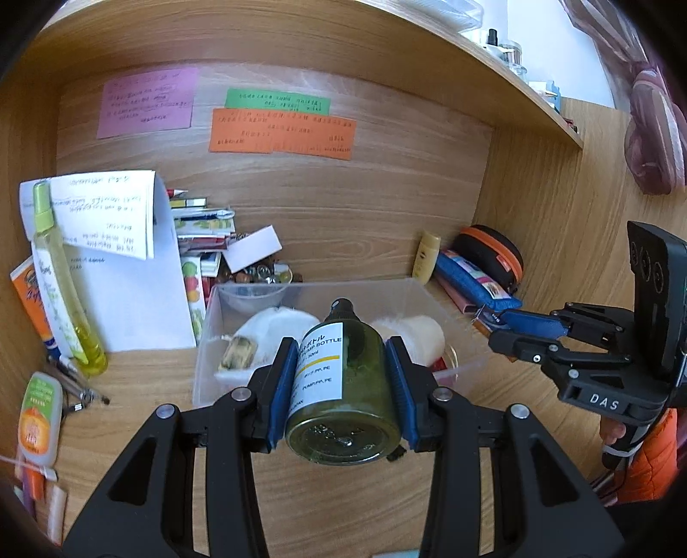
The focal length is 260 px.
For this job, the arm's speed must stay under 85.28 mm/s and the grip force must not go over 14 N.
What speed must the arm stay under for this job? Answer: The arm must stay under 85.28 mm/s.
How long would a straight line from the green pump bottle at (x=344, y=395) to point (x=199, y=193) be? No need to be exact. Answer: 35 centimeters.
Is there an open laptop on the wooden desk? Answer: No, there is no open laptop on the desk.
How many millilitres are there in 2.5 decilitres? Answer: There are 250 millilitres in 2.5 decilitres.
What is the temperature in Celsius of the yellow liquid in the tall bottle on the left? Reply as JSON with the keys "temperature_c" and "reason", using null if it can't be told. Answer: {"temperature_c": null, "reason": "A photo can't show how warm the liquid is."}
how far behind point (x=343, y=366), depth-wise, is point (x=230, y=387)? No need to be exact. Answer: 9 centimeters.
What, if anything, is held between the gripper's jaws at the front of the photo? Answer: The gripper is holding a dark green bottle with a white label.
